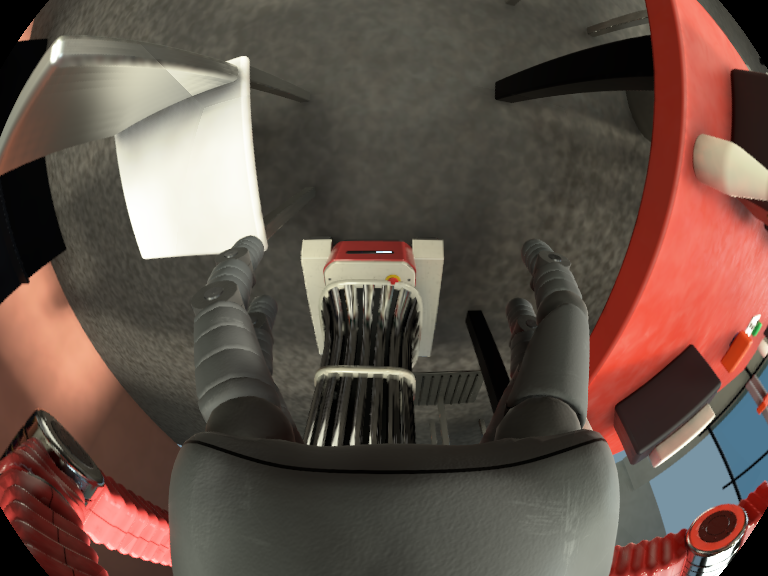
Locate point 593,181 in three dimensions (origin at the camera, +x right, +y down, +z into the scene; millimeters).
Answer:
(852, -433, 787)

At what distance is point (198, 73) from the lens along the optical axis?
22.1 cm

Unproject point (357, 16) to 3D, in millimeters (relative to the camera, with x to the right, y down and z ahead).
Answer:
(-85, -873, 534)

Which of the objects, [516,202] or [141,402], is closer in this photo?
[516,202]

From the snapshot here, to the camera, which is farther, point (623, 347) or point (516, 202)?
point (516, 202)

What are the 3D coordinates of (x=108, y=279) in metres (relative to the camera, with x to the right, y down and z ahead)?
(-1.845, -0.057, 1.096)

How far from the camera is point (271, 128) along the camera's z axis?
2.450ft

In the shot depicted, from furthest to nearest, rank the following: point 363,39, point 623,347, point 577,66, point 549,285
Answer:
1. point 363,39
2. point 577,66
3. point 623,347
4. point 549,285

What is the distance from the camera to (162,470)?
7.100 feet

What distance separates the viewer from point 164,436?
95.55 inches

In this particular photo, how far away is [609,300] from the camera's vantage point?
0.855ft

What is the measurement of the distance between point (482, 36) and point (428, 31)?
0.182 m

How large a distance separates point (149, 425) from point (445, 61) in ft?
14.605

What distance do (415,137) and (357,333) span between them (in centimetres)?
64.3

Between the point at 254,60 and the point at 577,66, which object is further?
the point at 254,60

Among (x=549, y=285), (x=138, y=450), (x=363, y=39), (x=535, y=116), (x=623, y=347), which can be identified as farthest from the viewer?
(x=138, y=450)

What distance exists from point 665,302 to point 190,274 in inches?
62.07

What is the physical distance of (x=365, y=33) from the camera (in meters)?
0.572

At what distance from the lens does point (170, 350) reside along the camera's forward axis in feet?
4.579

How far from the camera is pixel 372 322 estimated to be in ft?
2.510

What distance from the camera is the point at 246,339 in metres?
0.061

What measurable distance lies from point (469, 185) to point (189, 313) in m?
1.507

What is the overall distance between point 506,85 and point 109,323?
2.847 metres
